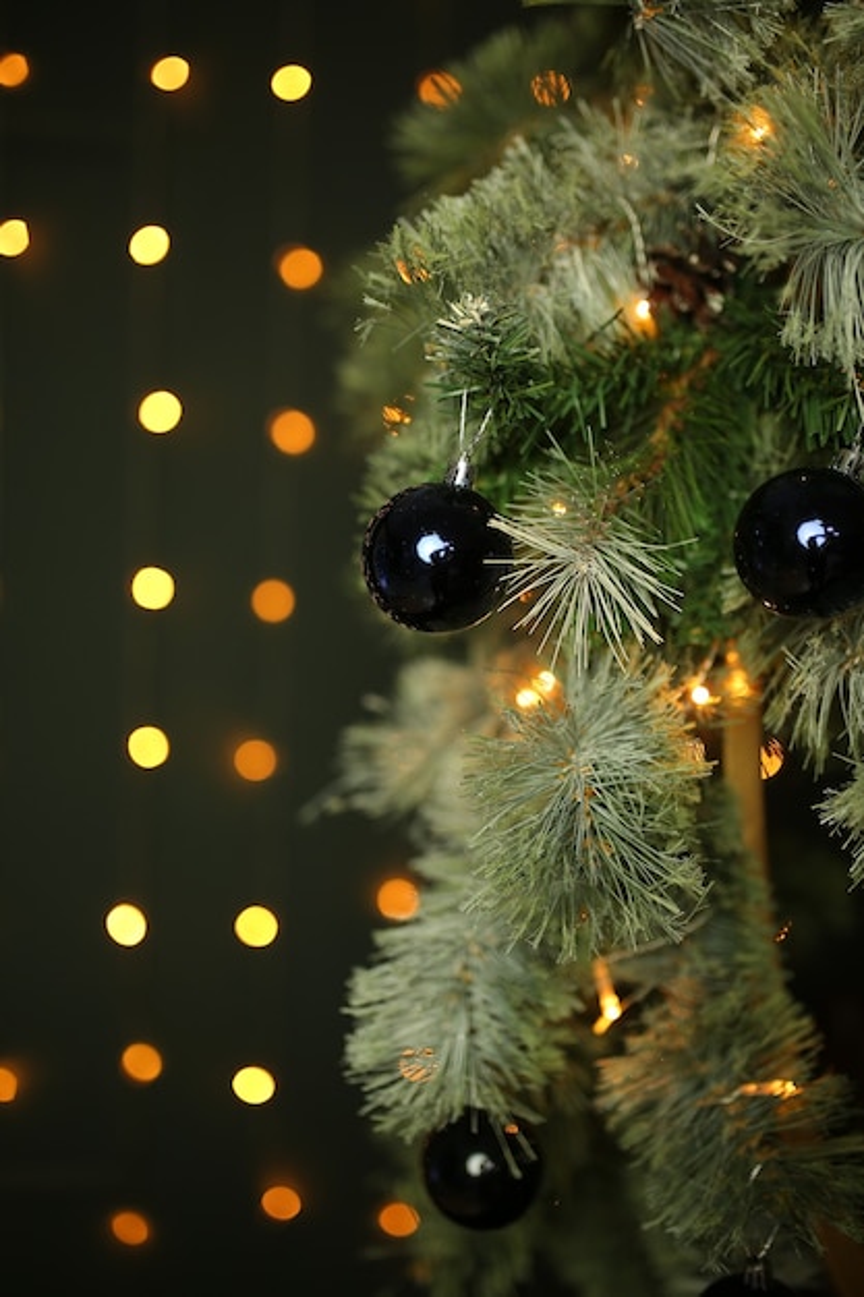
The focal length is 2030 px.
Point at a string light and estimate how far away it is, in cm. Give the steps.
Location: (606, 999)
Edge pixels: (603, 960), (606, 1030)
Span in pixels = sqrt((606 - 603)^2 + (1030 - 960)^2) = 70 px
True span ≈ 3.4 cm
Distance from the camera = focal length * true span / span in pixels = 2030 * 3.4 / 70 = 98.6 cm
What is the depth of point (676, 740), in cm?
80.3
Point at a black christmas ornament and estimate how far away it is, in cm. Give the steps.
Location: (436, 556)
Edge pixels: (419, 628), (461, 460)
Span in pixels = sqrt((461 - 419)^2 + (628 - 460)^2) = 173 px
True span ≈ 6.6 cm
Distance from the camera = focal length * true span / span in pixels = 2030 * 6.6 / 173 = 77.4 cm
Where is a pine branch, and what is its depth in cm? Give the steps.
Location: (589, 817)
Edge pixels: (564, 960), (612, 659)
Span in pixels = sqrt((612 - 564)^2 + (960 - 659)^2) = 305 px
True span ≈ 11.9 cm
Distance from the camera = focal length * true span / span in pixels = 2030 * 11.9 / 305 = 79.2 cm
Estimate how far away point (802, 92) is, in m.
0.76
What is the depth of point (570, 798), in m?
0.78
